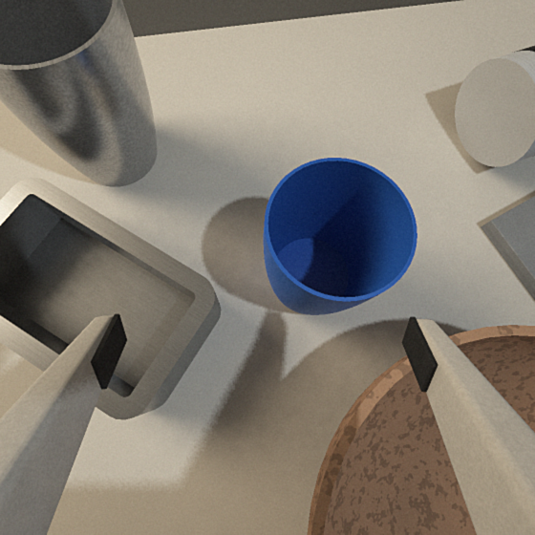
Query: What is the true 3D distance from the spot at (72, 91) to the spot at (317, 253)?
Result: 128 millimetres
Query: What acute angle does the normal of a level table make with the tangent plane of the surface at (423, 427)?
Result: 62 deg
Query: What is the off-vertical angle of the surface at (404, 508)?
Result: 90 deg
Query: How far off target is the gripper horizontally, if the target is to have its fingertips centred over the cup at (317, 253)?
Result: 46 millimetres
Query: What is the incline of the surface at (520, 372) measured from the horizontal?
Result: 51 deg
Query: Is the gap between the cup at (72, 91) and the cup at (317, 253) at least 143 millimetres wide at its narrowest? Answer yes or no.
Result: no
